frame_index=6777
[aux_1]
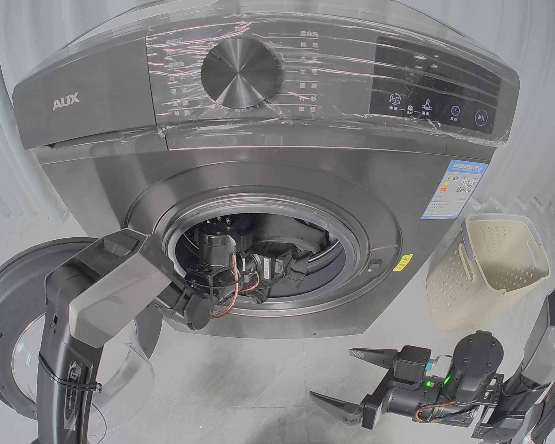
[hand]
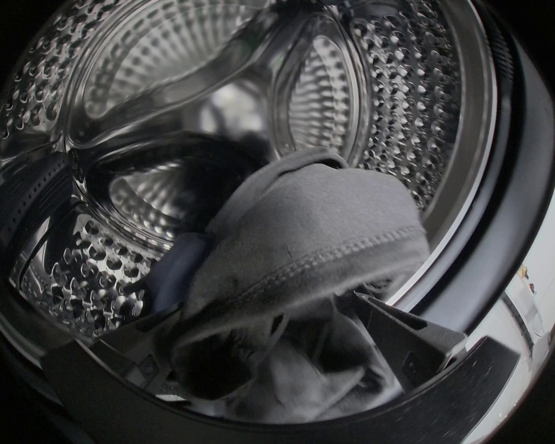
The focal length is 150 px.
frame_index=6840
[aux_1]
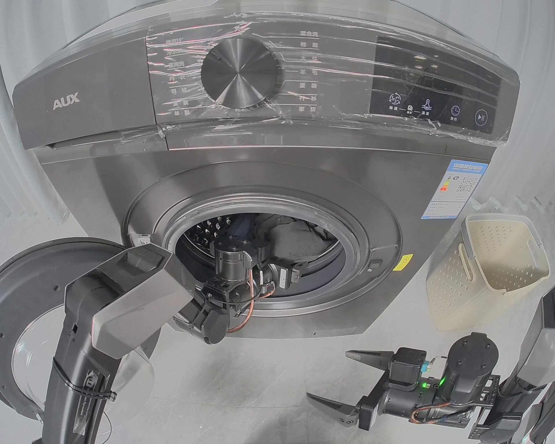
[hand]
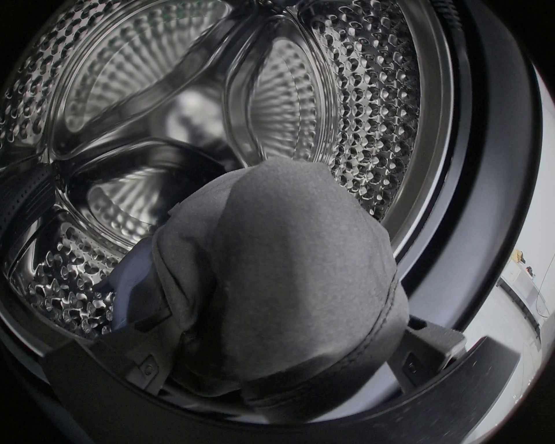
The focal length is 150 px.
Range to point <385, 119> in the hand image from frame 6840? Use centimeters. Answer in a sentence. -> Looking through the camera, point <385, 119> in the hand image from frame 6840 is about 16.5 cm away.
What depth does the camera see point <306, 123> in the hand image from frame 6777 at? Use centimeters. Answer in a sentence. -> Point <306, 123> in the hand image from frame 6777 sits 19.8 cm from the camera.
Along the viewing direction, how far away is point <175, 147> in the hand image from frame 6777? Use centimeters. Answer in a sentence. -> Looking through the camera, point <175, 147> in the hand image from frame 6777 is about 15.1 cm away.
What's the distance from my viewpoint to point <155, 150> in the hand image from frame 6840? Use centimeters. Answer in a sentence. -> Point <155, 150> in the hand image from frame 6840 has a depth from the camera of 14.6 cm.
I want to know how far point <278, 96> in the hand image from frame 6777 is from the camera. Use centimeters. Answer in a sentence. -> The distance from the camera to point <278, 96> in the hand image from frame 6777 is 14.7 cm.
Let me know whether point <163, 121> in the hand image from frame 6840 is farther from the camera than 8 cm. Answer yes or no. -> yes
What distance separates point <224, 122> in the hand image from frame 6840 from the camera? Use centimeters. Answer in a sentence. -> Point <224, 122> in the hand image from frame 6840 has a depth from the camera of 15.9 cm.
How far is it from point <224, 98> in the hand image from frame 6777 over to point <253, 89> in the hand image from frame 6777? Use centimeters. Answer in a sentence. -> A string stretched from point <224, 98> in the hand image from frame 6777 to point <253, 89> in the hand image from frame 6777 would measure 3.4 cm.
